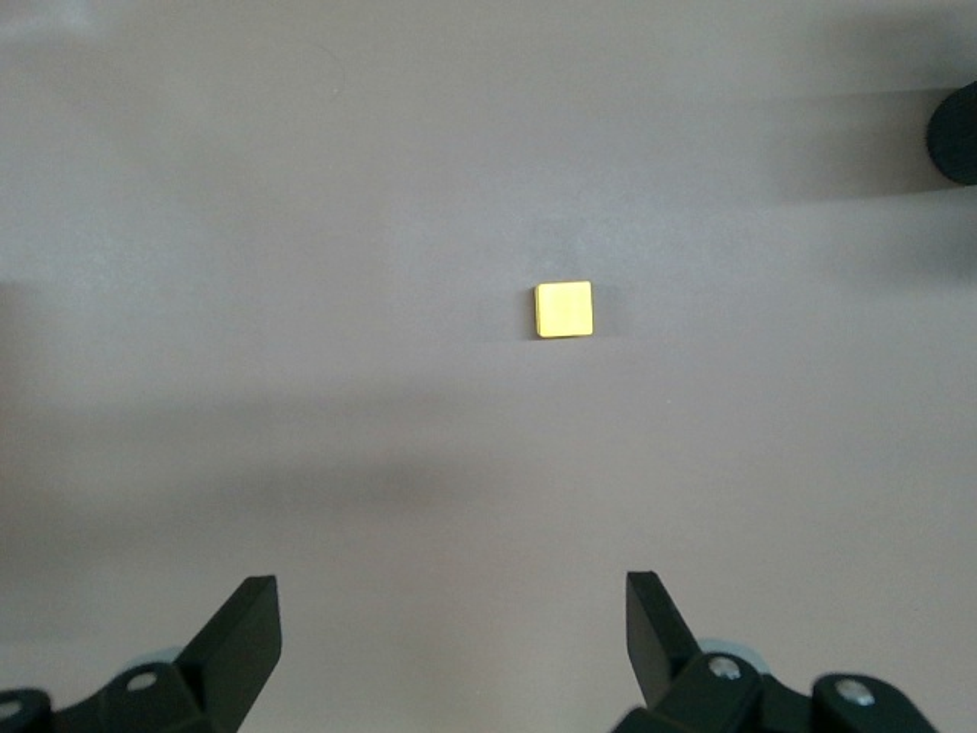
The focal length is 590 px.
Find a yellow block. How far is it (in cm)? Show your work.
Position in the image: (565, 304)
Endpoints: (535, 311), (592, 308)
Apparent span = sqrt((592 - 535)**2 + (311 - 308)**2) = 57 px
Actual span ~ 5.3 cm
Distance = focal length * actual span / apparent span = 590 * 5.3 / 57 = 54.9 cm
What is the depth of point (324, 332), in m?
0.60
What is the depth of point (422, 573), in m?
0.62
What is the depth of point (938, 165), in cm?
57.0
